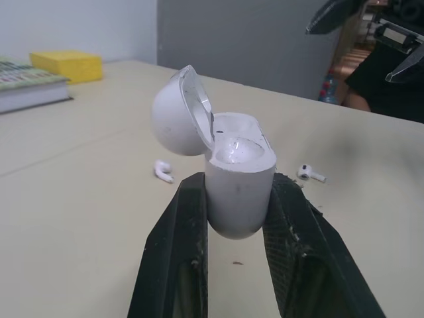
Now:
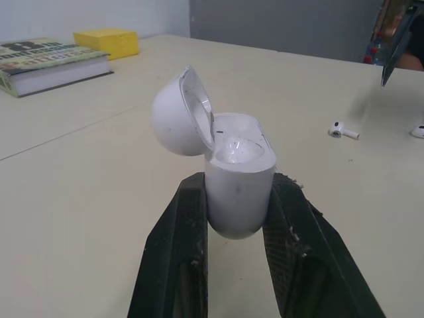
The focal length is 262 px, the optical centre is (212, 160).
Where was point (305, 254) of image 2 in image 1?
on the gripper
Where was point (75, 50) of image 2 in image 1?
[30, 73]
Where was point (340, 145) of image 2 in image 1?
[308, 188]
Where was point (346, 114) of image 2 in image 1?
[311, 155]
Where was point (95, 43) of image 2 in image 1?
[54, 66]
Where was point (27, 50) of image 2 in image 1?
out of view
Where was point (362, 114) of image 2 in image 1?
[326, 154]
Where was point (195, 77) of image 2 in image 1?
moved
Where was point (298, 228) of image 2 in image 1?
on the gripper
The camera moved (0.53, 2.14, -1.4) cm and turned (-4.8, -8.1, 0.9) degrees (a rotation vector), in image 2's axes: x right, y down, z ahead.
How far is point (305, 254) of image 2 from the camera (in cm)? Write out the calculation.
In image 1: it moves with the camera, so can't triangulate
Depth by eye ≈ 6.0 cm
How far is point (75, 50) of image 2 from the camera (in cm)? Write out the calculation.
In image 1: (30, 73)
Lens distortion: small
With the camera's turn undone = (30, 73) rotated by (4.8, 8.1, -0.9) degrees = (75, 59)
Parallax in y = 59 − 50 = 9 px, too small to triangulate
Depth by eye ≈ 48.5 cm
